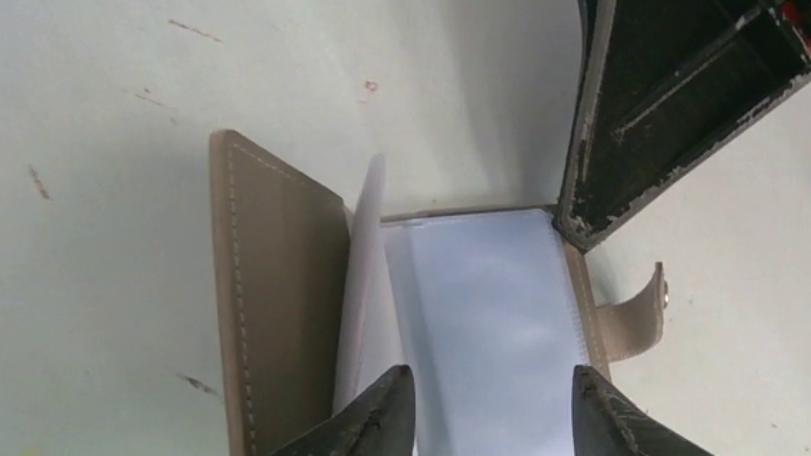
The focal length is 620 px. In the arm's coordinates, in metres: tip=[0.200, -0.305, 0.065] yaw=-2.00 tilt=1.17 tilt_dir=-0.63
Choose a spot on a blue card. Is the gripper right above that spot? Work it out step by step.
Blue card: pixel (490, 349)
Where the gripper would land: (419, 403)
Offset right in the image: about 0.022 m
Offset up in the image: about 0.019 m
Image right, in the arm's axes = (cos(yaw), sin(yaw)) = (cos(-2.00), sin(-2.00)) = (-0.416, -0.909)
Image up, in the arm's axes = (-sin(yaw), cos(yaw)) = (0.909, -0.416)
Move = offset right * image right + offset up * image up = 0.022 * (-0.416, -0.909) + 0.019 * (0.909, -0.416) = (0.008, -0.028) m
Target = tip + move = (0.200, -0.305) + (0.008, -0.028) = (0.208, -0.333) m
Distance to move = sqrt(0.008^2 + (-0.028)^2) = 0.029 m
Lined up (within 0.02 m)? 0.029 >= 0.02, so no
